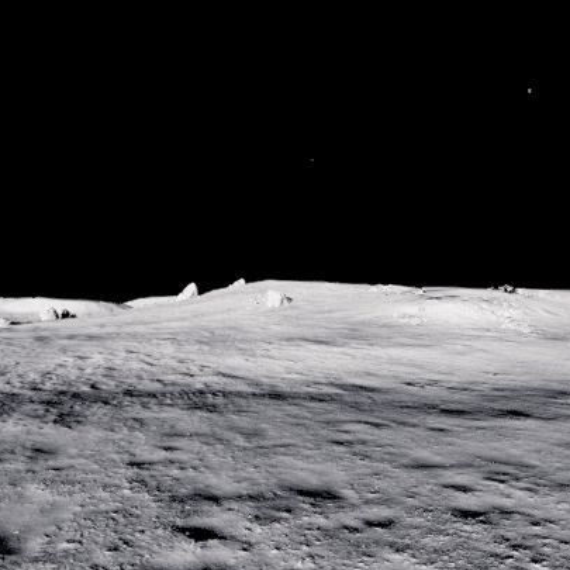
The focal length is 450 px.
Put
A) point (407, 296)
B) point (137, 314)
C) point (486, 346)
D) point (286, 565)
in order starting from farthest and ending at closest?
point (137, 314)
point (407, 296)
point (486, 346)
point (286, 565)

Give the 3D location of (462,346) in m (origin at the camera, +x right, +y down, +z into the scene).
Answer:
(12.95, 4.62, 31.22)

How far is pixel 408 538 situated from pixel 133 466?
5.24 meters

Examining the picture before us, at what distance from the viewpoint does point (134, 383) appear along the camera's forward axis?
62.9ft

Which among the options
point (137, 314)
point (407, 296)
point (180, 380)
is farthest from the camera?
point (137, 314)

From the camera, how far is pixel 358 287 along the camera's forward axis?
68097 millimetres

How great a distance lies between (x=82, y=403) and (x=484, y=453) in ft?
39.8

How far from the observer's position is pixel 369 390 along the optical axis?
1760 centimetres

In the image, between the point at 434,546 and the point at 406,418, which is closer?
the point at 434,546

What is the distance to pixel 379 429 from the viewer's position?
10991 millimetres

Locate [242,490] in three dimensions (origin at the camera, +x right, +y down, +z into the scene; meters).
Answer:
(-0.63, 3.27, 7.07)

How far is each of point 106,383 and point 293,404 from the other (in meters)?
8.80

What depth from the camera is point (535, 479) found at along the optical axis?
23.8 ft

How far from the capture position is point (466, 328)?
125ft

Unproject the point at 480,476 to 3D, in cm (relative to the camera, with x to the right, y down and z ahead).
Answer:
(347, 342, 747)

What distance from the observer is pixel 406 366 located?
24.2 meters

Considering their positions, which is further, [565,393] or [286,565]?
[565,393]

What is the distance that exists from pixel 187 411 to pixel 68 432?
3.31 meters

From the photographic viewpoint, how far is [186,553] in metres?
5.16

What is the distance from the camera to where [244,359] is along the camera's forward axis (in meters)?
26.6

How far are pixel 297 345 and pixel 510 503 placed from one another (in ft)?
86.4

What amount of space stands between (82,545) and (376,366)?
20.2 metres

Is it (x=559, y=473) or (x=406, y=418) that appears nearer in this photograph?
(x=559, y=473)
